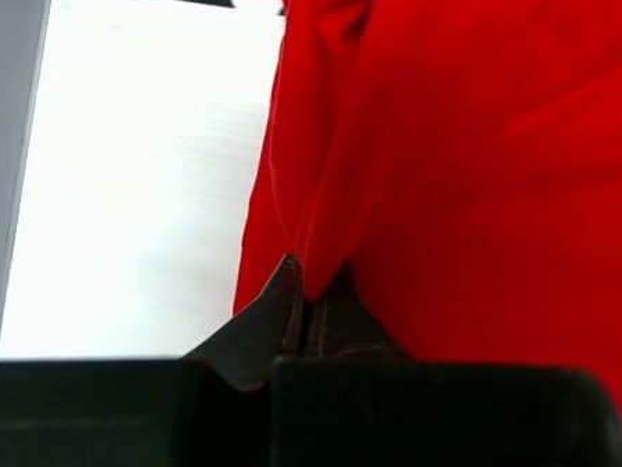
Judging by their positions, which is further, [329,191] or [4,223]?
[4,223]

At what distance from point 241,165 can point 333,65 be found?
85mm

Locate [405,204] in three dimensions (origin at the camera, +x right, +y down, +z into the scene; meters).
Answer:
(0.029, -0.009, 0.163)

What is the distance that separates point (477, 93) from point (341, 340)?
0.099 meters

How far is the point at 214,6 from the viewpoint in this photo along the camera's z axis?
20.7 centimetres

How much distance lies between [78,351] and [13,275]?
45 mm

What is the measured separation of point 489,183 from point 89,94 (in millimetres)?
164

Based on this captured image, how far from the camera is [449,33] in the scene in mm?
144

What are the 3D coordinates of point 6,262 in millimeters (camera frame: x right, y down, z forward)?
(-133, 12, 244)

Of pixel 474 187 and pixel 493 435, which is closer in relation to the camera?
pixel 493 435

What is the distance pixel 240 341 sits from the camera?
0.089 meters

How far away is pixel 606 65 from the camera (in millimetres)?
160

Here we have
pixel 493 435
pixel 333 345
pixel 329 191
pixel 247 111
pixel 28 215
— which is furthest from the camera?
pixel 28 215

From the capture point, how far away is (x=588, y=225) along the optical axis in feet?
0.544

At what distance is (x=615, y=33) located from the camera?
6.22 inches

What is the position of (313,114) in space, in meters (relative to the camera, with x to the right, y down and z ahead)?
(0.001, -0.029, 0.133)

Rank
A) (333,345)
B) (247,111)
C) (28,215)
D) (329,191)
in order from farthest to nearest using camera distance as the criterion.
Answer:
(28,215)
(247,111)
(329,191)
(333,345)

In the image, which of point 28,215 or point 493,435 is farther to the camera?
point 28,215

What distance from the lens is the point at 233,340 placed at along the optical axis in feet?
0.292

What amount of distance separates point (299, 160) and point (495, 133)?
0.220 ft

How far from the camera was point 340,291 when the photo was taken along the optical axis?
4.46 inches

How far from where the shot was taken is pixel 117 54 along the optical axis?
0.221 metres

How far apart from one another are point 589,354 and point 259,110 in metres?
0.143
